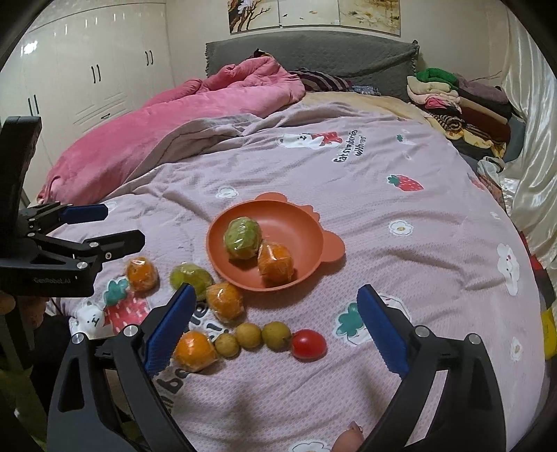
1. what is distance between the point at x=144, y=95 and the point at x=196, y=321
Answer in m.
About 2.823 meters.
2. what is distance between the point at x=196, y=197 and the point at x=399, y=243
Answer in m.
About 0.302 meters.
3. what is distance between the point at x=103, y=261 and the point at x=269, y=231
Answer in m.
About 0.203 meters.
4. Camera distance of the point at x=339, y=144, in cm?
About 48.7 centimeters.
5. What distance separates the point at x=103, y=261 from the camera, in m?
About 0.105 meters.
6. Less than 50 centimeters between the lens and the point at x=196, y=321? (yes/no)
Yes.
